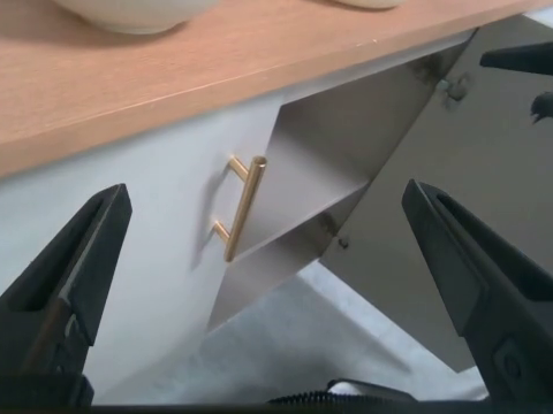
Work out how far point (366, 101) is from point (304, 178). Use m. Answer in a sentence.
Going straight from point (366, 101) to point (304, 178) covers 0.158 m.
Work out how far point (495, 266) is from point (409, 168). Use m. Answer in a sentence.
Going straight from point (495, 266) to point (409, 168) covers 0.538 m.
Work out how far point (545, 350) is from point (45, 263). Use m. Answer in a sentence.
Going straight from point (545, 350) to point (45, 263) covers 0.108 m.
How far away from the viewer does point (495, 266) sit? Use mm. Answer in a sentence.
The z-distance from the camera to point (495, 266) is 94 mm.
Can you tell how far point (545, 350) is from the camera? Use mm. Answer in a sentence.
The distance between the lens and point (545, 350) is 75 mm.
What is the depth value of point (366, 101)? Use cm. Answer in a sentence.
The z-distance from the camera to point (366, 101) is 60.9 cm.
